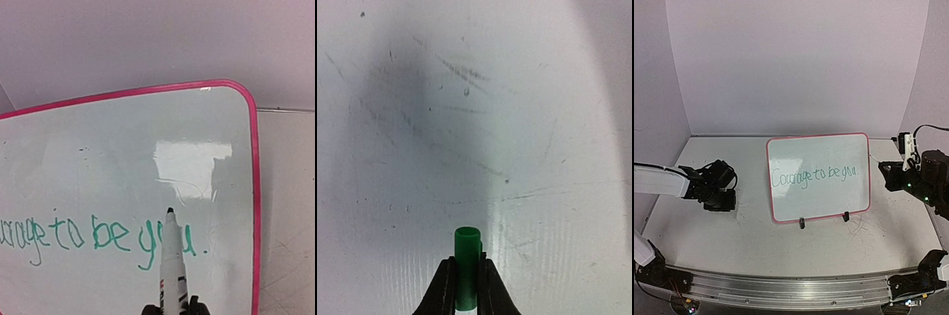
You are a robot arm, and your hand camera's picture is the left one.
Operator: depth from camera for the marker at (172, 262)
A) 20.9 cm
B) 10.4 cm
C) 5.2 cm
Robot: B)
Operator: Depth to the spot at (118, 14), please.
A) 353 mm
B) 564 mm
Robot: B)
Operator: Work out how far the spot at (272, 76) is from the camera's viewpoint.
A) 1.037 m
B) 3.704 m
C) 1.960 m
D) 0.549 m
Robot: D)
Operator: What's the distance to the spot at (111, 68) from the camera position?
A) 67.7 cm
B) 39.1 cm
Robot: A)
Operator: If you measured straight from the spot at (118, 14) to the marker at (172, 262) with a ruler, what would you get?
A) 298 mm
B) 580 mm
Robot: B)
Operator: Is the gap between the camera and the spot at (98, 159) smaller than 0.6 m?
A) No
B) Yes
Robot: B)
